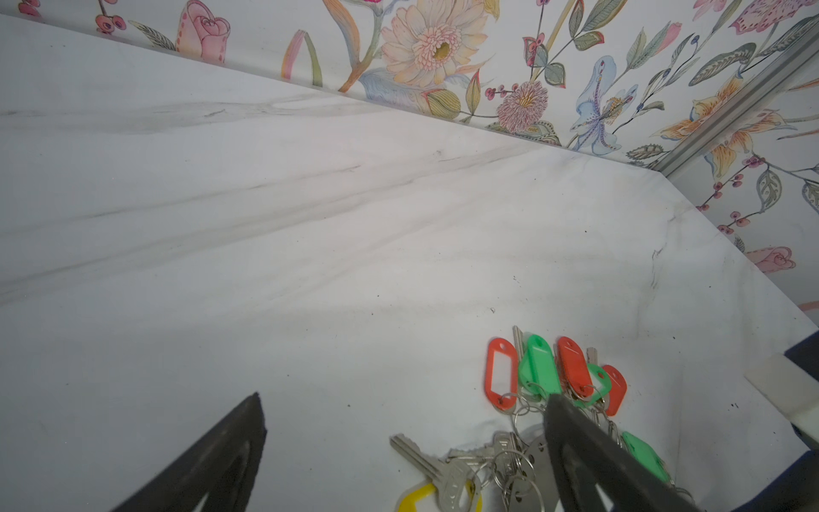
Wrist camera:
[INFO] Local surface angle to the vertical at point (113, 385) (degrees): 90
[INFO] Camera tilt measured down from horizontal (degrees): 47
